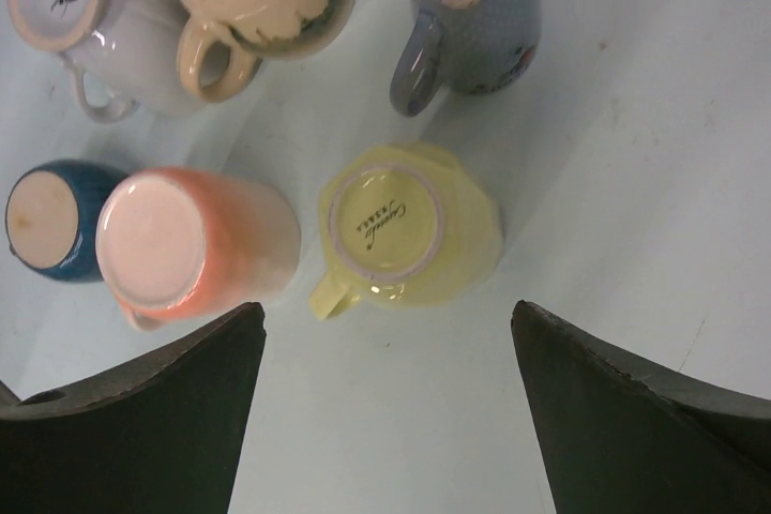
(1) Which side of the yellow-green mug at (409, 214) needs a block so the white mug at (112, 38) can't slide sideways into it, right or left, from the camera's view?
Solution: left
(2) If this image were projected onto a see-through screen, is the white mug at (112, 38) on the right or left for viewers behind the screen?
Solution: right
